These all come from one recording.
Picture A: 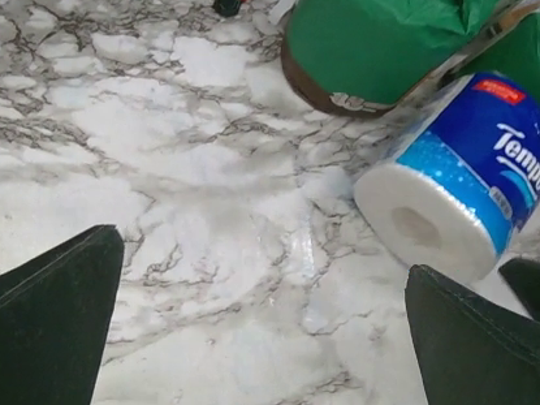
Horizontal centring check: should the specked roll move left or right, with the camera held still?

left

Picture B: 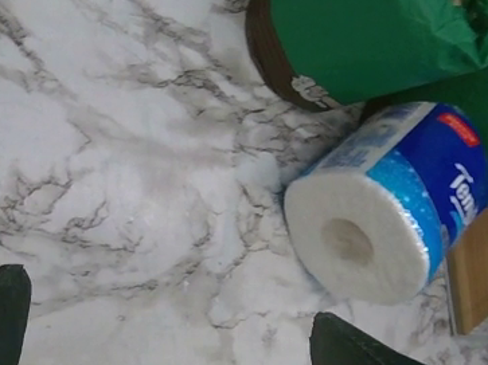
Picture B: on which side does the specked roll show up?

right

